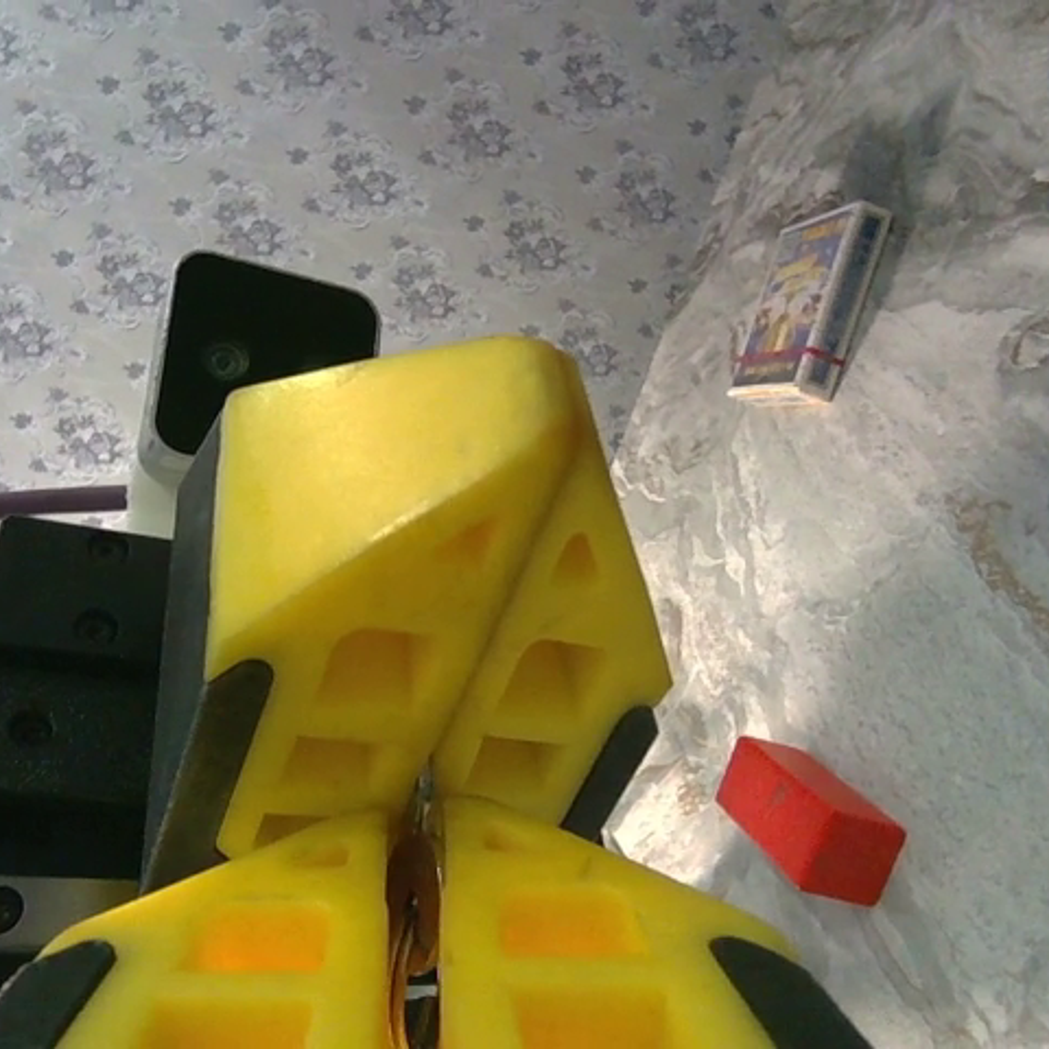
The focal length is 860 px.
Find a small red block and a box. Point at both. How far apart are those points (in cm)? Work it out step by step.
Small red block: at (829, 840), depth ≈ 27.4 cm
Box: at (790, 361), depth ≈ 39.2 cm
Gap in the image plane ≈ 18.2 cm
Depth gap = 39.2 - 27.4 = 11.8 cm
Straight-line distance = √(gap in the image plane² + depth gap²) = √(18.2² + 11.8²) = 21.7 cm
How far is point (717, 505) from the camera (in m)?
0.453
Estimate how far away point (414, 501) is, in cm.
7.4
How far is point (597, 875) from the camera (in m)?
0.074
